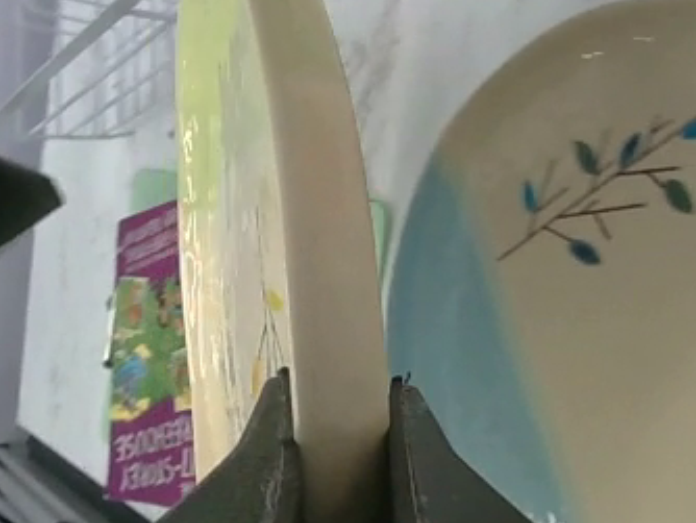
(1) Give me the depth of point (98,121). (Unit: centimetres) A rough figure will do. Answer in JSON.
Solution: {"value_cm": 72}
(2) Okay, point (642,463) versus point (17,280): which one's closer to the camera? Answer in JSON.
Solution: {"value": "point (642,463)"}
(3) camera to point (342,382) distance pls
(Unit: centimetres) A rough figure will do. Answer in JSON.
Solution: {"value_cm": 11}
